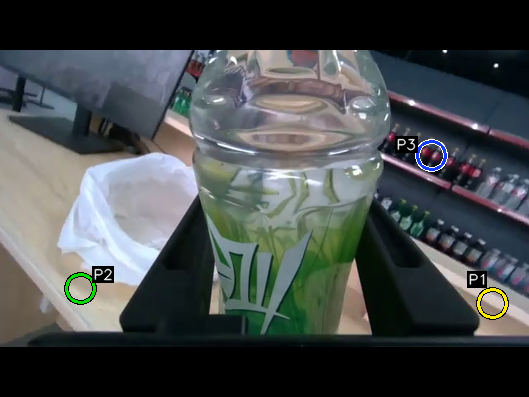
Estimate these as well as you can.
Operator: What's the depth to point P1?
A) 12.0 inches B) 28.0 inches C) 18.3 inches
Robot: C
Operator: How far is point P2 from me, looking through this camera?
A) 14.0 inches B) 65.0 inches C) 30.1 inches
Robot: A
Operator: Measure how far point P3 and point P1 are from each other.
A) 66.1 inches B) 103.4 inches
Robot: A
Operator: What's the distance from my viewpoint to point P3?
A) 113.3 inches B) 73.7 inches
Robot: B
